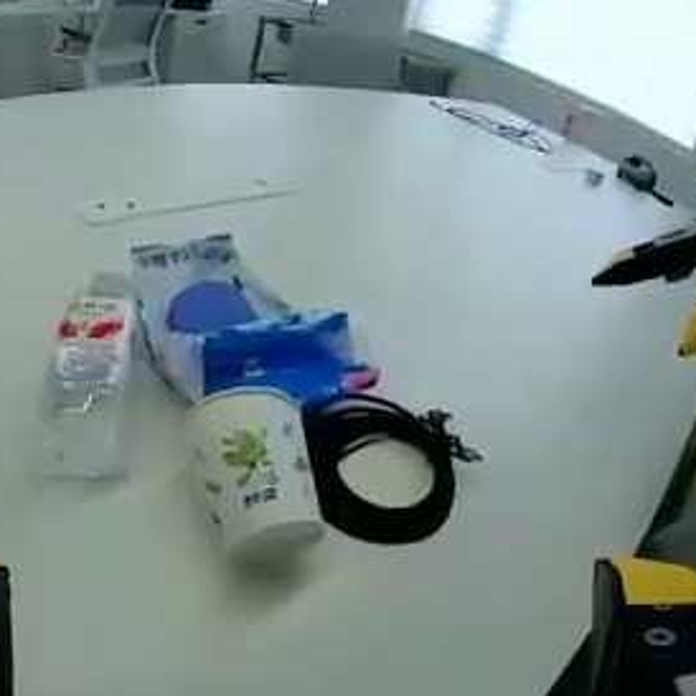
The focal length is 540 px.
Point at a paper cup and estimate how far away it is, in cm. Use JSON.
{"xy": [250, 461], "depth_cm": 26.6}
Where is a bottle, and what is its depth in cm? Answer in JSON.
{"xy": [87, 402], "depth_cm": 28.3}
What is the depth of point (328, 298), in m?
0.508
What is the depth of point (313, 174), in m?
0.782
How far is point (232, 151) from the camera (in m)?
0.799
